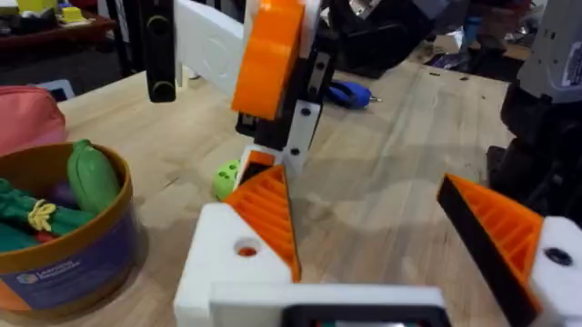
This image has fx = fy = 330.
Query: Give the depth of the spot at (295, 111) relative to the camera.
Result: 24.3 cm
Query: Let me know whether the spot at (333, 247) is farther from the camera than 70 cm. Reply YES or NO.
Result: NO
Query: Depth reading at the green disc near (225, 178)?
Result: 41.4 cm
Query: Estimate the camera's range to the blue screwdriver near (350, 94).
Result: 62.5 cm
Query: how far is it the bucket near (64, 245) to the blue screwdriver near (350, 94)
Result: 51.7 cm
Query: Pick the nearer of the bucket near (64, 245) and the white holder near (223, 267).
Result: the white holder
